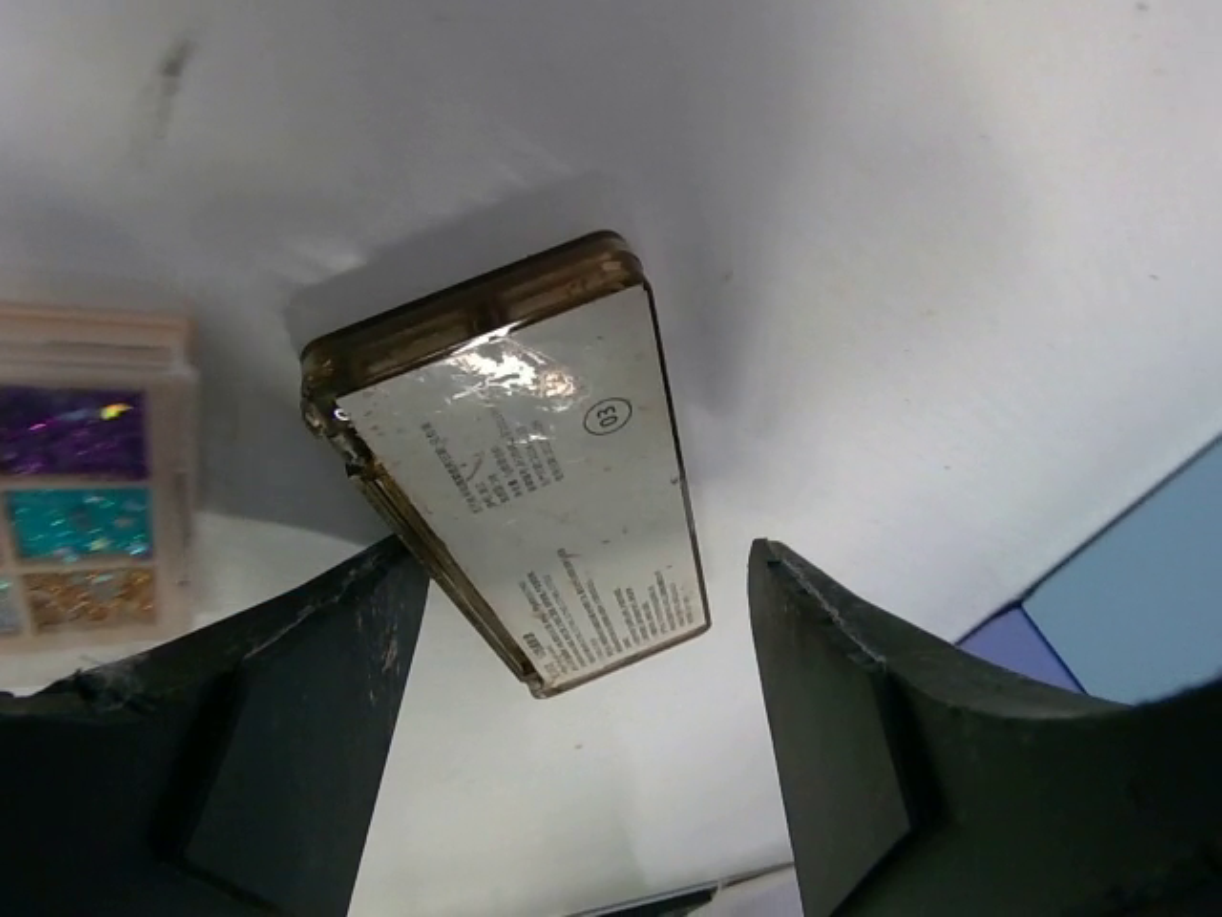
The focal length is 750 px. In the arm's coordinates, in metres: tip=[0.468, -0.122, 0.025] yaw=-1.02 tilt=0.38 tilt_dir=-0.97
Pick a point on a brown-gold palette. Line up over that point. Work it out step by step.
Brown-gold palette: at (526, 488)
Going straight down, the gripper lands at: (580, 549)
Error right in the image ≈ -0.010 m
Error up in the image ≈ 0.030 m
Image right, in the arm's axes = (cos(yaw), sin(yaw)) = (cos(-1.02), sin(-1.02)) = (0.523, -0.852)
Image up, in the arm's axes = (-sin(yaw), cos(yaw)) = (0.852, 0.523)
Move = error right × image right + error up × image up = -0.010 × (0.523, -0.852) + 0.030 × (0.852, 0.523) = (0.020, 0.024) m
Target = tip + move = (0.468, -0.122) + (0.020, 0.024) = (0.488, -0.098) m
Length of the move = √(0.020² + 0.024²) = 0.031 m
Lined up already (within 0.02 m)? 0.031 ≥ 0.02, so no
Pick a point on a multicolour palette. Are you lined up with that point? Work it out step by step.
Multicolour palette: at (86, 480)
Going straight down, the gripper lands at: (580, 549)
Error right in the image ≈ -0.069 m
Error up in the image ≈ 0.044 m
Image right, in the arm's axes = (cos(yaw), sin(yaw)) = (cos(-1.02), sin(-1.02)) = (0.523, -0.852)
Image up, in the arm's axes = (-sin(yaw), cos(yaw)) = (0.852, 0.523)
Move = error right × image right + error up × image up = -0.069 × (0.523, -0.852) + 0.044 × (0.852, 0.523) = (0.001, 0.082) m
Target = tip + move = (0.468, -0.122) + (0.001, 0.082) = (0.469, -0.040) m
Length of the move = √(0.001² + 0.082²) = 0.082 m
Lined up (within 0.02 m)? 0.082 ≥ 0.02, so no
